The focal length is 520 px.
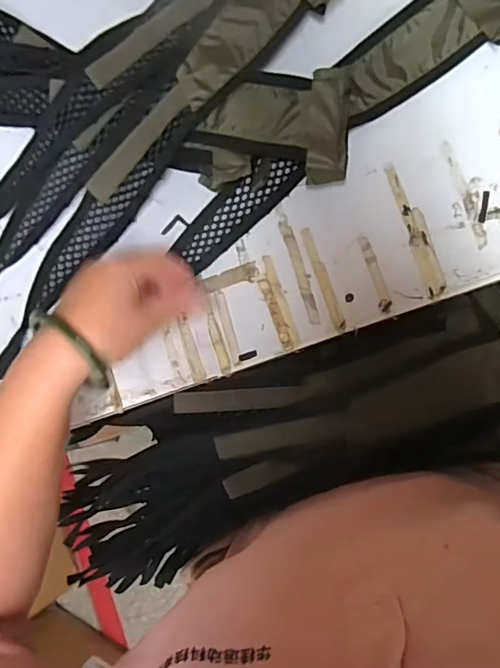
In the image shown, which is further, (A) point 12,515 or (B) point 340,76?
(B) point 340,76

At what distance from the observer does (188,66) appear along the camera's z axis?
0.492 meters

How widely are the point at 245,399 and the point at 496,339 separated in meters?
0.233

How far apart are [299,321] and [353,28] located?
0.856ft

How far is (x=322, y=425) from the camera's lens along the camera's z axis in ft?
1.460

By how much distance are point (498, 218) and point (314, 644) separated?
382mm

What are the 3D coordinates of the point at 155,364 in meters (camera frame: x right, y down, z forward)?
(-0.092, 0.032, 0.517)

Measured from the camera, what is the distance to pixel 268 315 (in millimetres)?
494

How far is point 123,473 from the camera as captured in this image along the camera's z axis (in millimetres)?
559

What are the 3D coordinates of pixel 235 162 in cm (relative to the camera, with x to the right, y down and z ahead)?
(-1.1, -14.7, 48.3)

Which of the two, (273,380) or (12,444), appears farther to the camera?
(273,380)

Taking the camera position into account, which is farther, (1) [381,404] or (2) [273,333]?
(2) [273,333]

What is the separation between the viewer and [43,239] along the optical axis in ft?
1.793

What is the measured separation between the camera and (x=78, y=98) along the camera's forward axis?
0.516 m

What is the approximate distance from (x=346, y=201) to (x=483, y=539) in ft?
1.043

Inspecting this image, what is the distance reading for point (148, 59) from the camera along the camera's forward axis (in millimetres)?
506

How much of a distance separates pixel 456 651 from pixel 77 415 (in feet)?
1.345

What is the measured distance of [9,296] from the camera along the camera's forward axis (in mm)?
558

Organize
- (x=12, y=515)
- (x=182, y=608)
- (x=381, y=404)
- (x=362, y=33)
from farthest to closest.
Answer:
(x=362, y=33) → (x=381, y=404) → (x=12, y=515) → (x=182, y=608)

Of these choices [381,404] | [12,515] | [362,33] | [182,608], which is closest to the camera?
[182,608]

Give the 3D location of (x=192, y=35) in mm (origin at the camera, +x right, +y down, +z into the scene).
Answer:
(-49, -260, 503)

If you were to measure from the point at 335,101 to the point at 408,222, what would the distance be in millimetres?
119

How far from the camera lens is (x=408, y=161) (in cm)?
47.6
